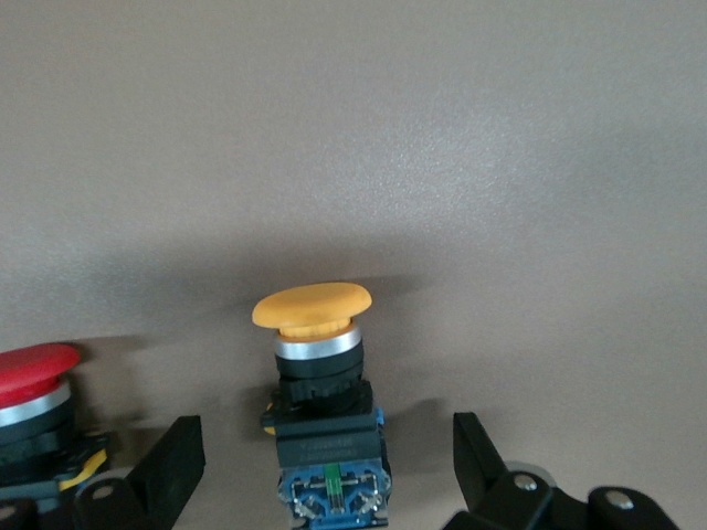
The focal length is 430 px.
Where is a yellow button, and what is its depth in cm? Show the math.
Pixel: (317, 309)
Endpoints: (253, 321), (371, 301)
Size in pixels = √((371 - 253)² + (321 - 301)²) = 120 px
Physical size ≈ 3.8 cm
Depth = focal length × physical size / size in pixels = 430 × 3.8 / 120 = 13.6 cm
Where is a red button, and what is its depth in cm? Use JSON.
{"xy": [30, 370], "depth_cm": 13.7}
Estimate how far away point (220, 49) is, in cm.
15.0
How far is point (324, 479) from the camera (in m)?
0.138
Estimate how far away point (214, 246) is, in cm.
15.7
